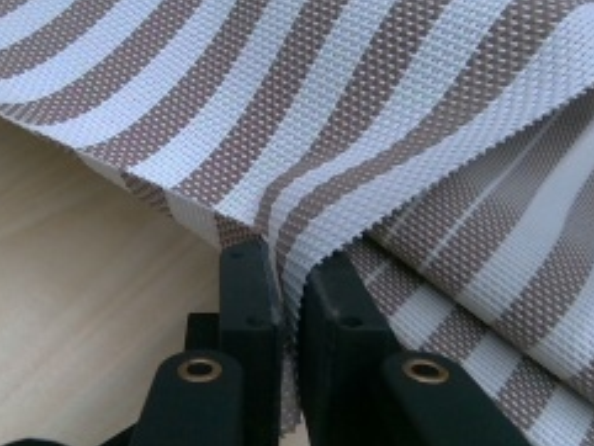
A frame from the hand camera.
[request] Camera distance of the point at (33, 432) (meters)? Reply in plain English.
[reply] Approximately 0.136m.
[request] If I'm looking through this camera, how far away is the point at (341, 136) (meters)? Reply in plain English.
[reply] It's 0.162m away.
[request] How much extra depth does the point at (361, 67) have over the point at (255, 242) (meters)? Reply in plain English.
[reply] Close to 0.040m.
